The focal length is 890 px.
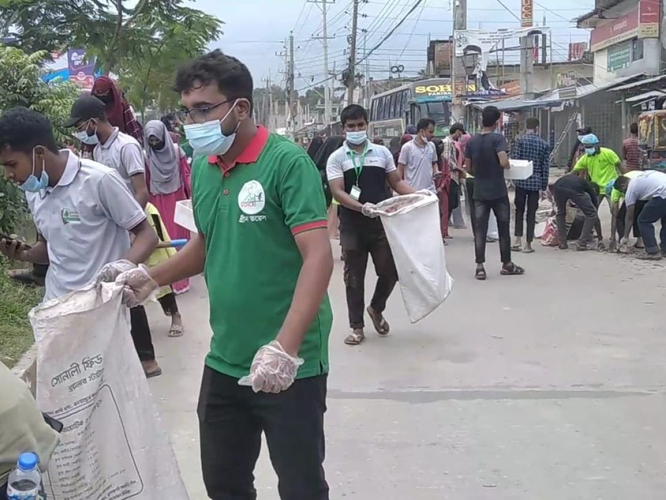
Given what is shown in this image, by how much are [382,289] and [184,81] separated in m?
4.06

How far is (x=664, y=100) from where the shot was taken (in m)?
25.0

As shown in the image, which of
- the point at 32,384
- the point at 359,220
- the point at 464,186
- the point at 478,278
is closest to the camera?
the point at 32,384

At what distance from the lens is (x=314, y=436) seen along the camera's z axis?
2682mm

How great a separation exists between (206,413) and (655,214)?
844cm

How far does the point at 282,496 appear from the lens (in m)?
2.71

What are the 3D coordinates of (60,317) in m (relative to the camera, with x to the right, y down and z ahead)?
(-0.79, 0.20, 2.55)

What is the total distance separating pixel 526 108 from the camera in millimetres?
25335

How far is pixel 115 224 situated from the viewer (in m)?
4.02

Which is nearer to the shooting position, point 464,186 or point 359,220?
point 359,220

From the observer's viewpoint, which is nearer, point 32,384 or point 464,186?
point 32,384

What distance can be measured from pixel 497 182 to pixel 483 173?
0.59 feet

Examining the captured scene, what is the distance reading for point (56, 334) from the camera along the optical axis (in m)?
2.53

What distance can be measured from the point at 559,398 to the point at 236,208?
3.18m

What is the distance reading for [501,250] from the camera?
9396 mm

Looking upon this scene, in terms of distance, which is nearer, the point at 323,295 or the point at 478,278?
the point at 323,295

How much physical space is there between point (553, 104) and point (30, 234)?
19.1 m

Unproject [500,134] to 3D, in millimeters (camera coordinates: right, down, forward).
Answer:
(1789, -1234, 9554)

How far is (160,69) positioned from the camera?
14.9 metres

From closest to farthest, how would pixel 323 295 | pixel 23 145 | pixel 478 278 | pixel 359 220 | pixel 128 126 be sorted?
1. pixel 323 295
2. pixel 23 145
3. pixel 359 220
4. pixel 128 126
5. pixel 478 278

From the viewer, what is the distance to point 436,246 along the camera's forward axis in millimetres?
5438

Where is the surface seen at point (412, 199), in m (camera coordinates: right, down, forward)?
(0.49, -0.31, 5.49)

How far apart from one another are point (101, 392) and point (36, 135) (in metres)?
1.50
